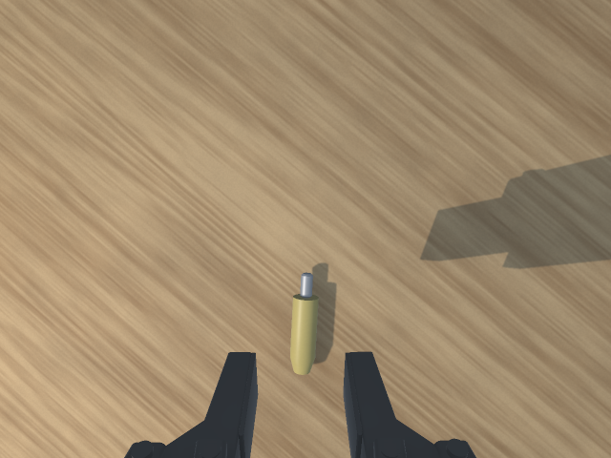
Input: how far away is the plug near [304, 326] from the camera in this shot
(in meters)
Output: 0.181 meters.
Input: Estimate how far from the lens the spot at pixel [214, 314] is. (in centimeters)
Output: 19.7 centimeters.
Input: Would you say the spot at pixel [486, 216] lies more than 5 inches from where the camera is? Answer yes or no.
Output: Yes.
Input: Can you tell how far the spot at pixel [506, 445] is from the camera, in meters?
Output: 0.187 meters.
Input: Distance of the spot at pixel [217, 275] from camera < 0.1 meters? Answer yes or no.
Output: No.
